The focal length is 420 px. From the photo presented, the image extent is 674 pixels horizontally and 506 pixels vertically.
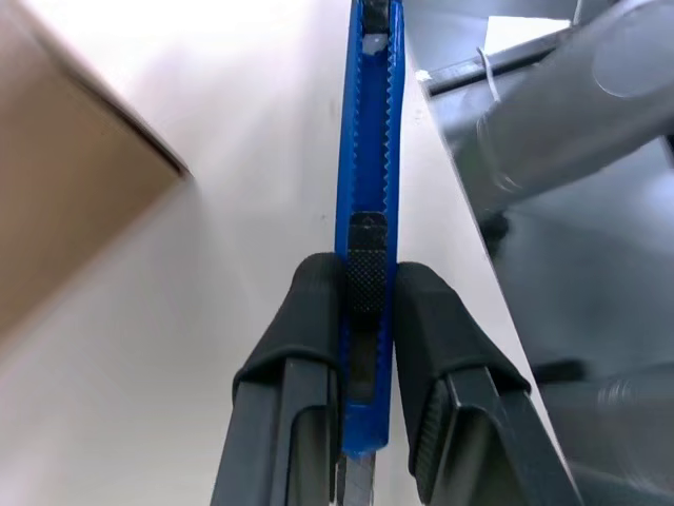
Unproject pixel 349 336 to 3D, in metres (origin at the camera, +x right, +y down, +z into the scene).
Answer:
(0.003, 0.017, 0.088)

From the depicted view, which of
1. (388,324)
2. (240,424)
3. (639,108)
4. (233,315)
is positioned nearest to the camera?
(240,424)

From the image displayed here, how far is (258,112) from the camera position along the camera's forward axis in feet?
0.51

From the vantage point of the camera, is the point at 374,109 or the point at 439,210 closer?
the point at 374,109

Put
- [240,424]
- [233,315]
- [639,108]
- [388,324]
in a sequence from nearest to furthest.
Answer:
1. [240,424]
2. [388,324]
3. [233,315]
4. [639,108]

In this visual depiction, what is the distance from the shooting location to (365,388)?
0.09 meters

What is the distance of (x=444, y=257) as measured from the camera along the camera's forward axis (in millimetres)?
128

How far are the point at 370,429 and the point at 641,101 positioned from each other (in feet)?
0.98

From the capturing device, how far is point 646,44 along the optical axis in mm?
256

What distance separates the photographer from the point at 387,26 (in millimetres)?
105

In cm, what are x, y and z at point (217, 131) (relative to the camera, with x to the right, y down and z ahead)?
(-4.5, -4.7, 15.7)

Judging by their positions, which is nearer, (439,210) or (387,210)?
(387,210)

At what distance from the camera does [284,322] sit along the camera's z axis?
0.07m

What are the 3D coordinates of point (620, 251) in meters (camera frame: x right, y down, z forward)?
(0.553, -0.007, 0.797)

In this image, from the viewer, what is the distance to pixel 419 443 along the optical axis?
2.70 inches

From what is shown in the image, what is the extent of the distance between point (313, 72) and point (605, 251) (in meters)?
0.84

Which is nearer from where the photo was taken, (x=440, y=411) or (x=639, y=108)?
(x=440, y=411)

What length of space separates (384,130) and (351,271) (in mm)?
37

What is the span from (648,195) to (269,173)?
934 mm

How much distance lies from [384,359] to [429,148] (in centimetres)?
8.2

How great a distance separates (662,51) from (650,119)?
42 millimetres

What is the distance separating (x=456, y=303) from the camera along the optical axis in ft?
0.25

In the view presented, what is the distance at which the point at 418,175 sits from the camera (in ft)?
0.45
